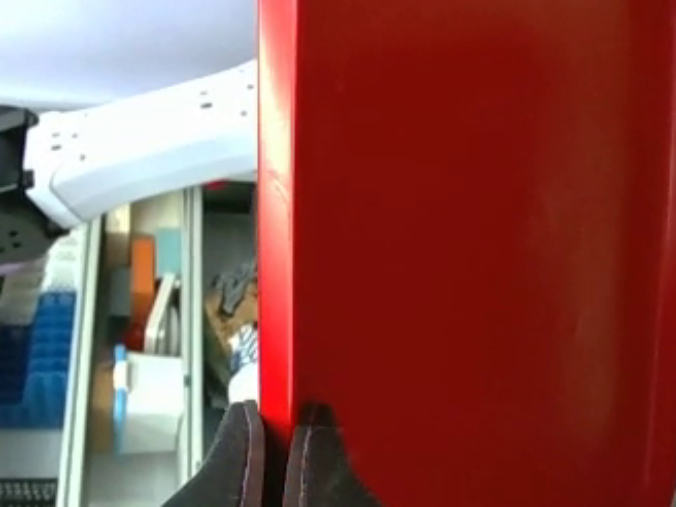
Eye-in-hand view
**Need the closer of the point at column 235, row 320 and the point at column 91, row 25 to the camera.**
point at column 91, row 25

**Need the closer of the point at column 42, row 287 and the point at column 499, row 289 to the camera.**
point at column 499, row 289

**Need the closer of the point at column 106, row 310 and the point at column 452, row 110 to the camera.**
point at column 452, row 110

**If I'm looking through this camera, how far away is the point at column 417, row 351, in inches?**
6.6

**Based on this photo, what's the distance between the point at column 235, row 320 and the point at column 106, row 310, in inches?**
18.0

